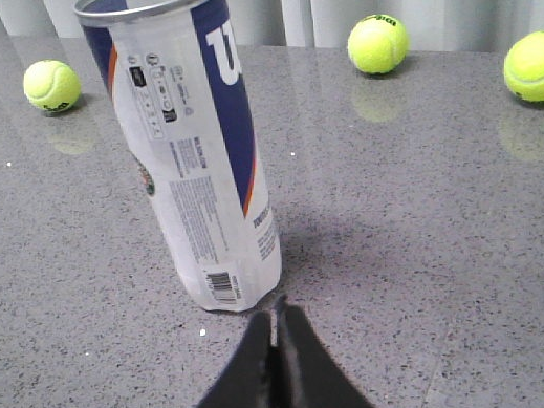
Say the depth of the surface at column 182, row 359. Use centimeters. Around 33.3 centimeters
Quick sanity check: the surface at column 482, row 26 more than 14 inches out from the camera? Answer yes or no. Yes
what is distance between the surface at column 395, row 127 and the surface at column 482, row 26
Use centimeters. Around 21.3 centimeters
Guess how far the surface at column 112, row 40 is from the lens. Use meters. Around 0.236 meters
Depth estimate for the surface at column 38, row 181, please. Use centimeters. Around 54.9 centimeters
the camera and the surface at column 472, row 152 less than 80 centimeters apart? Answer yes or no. Yes
